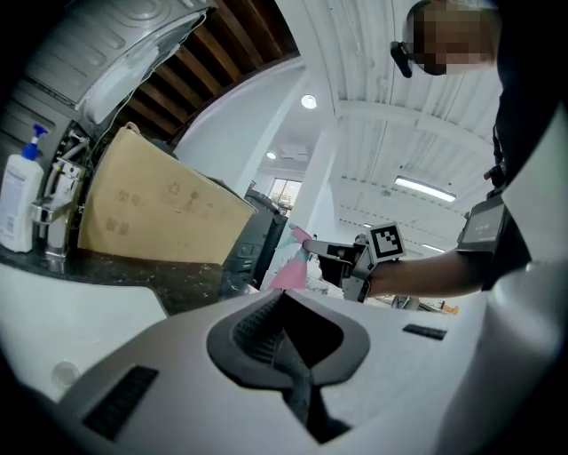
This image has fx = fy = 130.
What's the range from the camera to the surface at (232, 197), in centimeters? The camera is 45.0 cm from the surface at (232, 197).
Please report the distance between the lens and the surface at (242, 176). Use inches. The surface at (242, 176) sits about 29.3 in away.
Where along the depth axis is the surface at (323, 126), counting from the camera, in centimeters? Maybe 165.0 cm.
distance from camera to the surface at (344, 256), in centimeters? Approximately 23.9 cm.
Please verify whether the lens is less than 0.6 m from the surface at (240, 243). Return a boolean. false
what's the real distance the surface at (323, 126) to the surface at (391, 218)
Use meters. I'd say 3.774 m.
